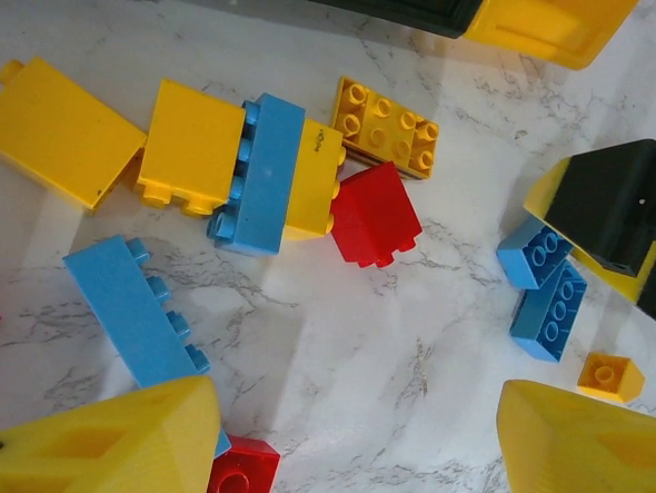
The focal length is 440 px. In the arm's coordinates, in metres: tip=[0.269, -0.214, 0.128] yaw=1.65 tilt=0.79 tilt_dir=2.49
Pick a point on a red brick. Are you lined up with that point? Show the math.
Red brick: pixel (239, 490)
Spot straight below the gripper: (213, 340)
Gap right in the picture: about 0.006 m
Gap up in the picture: about -0.060 m
Picture right, in the arm's axes = (cos(yaw), sin(yaw)) = (cos(1.65), sin(1.65)) = (-0.079, 0.997)
Picture up, in the arm's axes = (-sin(yaw), cos(yaw)) = (-0.997, -0.079)
Move = gap right * picture right + gap up * picture up = 0.006 * (-0.079, 0.997) + (-0.060) * (-0.997, -0.079) = (0.059, 0.011) m
New position = tip + move = (0.269, -0.214) + (0.059, 0.011) = (0.328, -0.203) m
Distance to move = sqrt(0.059^2 + 0.011^2) = 0.060 m
Lined up (within 0.02 m)? 0.060 >= 0.02, so no
